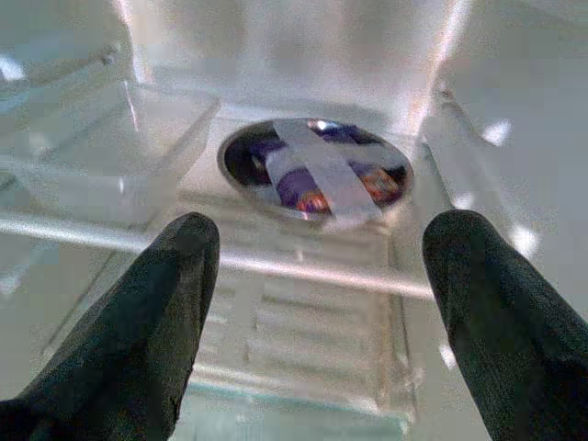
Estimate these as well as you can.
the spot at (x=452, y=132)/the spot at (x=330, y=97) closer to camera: the spot at (x=452, y=132)
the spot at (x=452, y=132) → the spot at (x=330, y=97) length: 13 cm
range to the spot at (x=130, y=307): 6 cm
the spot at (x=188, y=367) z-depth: 8 cm
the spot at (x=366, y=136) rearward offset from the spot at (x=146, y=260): 26 cm
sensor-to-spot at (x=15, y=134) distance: 28 cm
